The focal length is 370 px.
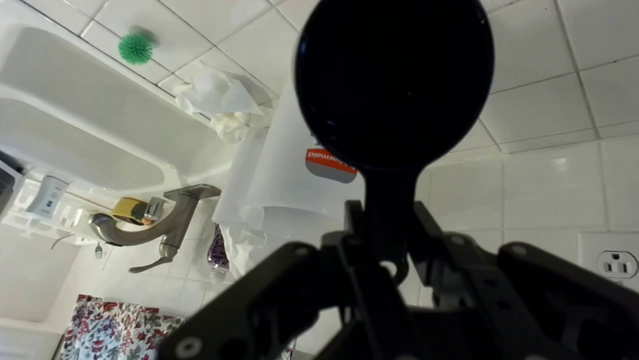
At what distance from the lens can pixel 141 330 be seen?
0.775 meters

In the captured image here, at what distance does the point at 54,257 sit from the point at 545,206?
174.0 cm

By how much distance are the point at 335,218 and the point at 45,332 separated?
146.1 centimetres

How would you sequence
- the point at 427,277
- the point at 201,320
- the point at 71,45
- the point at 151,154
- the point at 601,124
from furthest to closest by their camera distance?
the point at 151,154 > the point at 71,45 > the point at 601,124 > the point at 427,277 > the point at 201,320

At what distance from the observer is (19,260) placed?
142.3 cm

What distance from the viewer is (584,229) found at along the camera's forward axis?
434mm

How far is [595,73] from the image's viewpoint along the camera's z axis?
37.4 centimetres

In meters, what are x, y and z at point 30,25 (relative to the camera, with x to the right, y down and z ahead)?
(-0.385, -0.205, 0.486)

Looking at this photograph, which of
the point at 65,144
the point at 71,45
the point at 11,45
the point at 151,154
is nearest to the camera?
the point at 71,45

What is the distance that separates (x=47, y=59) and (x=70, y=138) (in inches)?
16.84

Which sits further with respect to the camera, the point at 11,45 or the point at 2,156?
the point at 2,156

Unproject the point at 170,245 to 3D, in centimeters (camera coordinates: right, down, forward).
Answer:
(-37.3, 16.2, 91.0)

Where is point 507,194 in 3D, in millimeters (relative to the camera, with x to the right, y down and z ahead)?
(260, 20, 508)

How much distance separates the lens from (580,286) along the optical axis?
4.01 inches

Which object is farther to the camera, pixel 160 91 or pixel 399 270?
pixel 160 91

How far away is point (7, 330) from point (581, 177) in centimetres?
163.6

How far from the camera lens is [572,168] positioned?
0.468m

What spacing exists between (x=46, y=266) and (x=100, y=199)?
48.9cm

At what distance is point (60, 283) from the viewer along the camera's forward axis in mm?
1504

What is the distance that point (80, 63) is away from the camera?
732 millimetres

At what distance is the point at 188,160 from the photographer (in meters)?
0.913

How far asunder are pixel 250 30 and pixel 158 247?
786 millimetres
